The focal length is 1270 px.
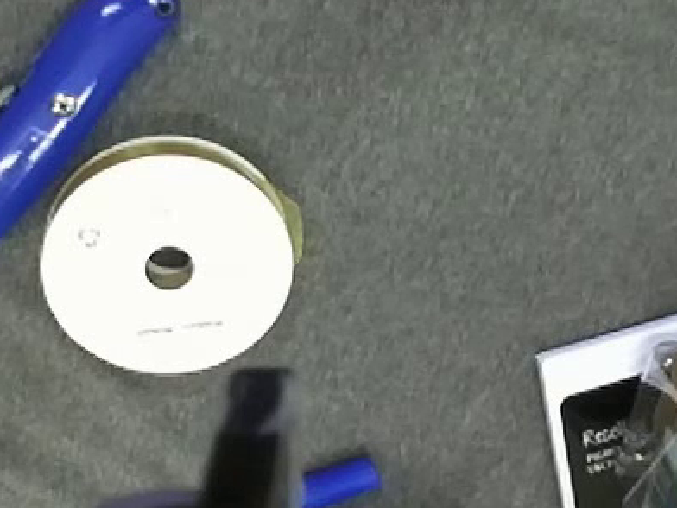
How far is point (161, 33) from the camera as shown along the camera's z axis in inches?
19.38

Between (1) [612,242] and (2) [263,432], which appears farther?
(1) [612,242]

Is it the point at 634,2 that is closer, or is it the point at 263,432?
the point at 263,432

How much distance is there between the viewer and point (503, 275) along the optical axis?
0.576m

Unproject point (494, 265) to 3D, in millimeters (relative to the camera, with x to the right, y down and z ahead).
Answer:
(71, 5, 572)

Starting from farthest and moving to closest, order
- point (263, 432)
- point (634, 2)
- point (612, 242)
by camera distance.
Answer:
1. point (612, 242)
2. point (634, 2)
3. point (263, 432)

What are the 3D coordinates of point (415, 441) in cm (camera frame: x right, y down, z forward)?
(3.8, 9.1, 61.2)

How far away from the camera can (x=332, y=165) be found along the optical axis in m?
0.536

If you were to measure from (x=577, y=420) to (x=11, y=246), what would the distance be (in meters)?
0.278

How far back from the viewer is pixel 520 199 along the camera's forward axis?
1.832 feet

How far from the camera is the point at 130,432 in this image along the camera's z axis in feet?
1.916

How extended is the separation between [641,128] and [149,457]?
0.270 meters

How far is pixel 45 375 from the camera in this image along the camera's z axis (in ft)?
1.846

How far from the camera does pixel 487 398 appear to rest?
1.991ft

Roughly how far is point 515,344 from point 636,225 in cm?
8.0

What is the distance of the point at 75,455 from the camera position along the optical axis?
584 mm

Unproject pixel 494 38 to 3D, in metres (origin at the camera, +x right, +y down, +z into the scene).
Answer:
(0.065, -0.089, 0.521)

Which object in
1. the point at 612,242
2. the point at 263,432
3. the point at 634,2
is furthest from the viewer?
the point at 612,242

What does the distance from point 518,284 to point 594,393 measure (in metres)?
0.073

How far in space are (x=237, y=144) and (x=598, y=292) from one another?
0.610 ft

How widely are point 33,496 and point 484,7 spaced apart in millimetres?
302

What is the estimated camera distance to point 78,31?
1.587 feet
